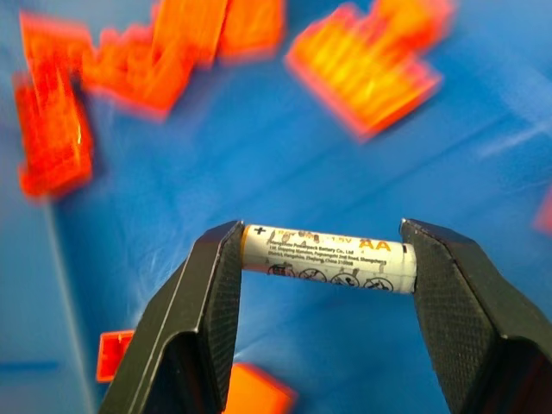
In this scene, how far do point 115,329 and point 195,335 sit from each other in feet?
0.343

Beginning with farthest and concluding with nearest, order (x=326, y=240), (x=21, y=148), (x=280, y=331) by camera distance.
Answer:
1. (x=21, y=148)
2. (x=280, y=331)
3. (x=326, y=240)

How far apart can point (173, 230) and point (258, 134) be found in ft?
0.206

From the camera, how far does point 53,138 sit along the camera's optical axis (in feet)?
0.565

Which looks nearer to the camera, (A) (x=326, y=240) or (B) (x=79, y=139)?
(A) (x=326, y=240)

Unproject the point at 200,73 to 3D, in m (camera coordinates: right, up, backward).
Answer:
(-0.039, 0.073, -0.186)

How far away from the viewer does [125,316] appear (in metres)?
0.147

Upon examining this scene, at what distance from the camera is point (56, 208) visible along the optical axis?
17.1 centimetres

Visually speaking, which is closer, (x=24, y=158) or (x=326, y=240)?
(x=326, y=240)

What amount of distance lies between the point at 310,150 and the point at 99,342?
12.5cm

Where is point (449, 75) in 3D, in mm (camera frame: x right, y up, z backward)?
(82, 61, -155)

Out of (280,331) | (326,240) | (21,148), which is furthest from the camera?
(21,148)

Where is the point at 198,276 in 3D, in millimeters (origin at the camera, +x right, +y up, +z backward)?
(-15, -15, -72)

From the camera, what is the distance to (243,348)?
0.131 meters

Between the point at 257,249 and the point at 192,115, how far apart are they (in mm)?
109

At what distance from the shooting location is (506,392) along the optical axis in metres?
0.060

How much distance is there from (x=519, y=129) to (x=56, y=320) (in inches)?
8.39

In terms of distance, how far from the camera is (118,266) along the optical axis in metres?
0.158

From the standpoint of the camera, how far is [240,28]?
180mm

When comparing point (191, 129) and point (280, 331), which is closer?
point (280, 331)

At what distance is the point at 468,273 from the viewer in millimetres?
69

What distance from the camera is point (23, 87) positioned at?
7.21 inches

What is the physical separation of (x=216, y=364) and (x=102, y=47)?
186 mm
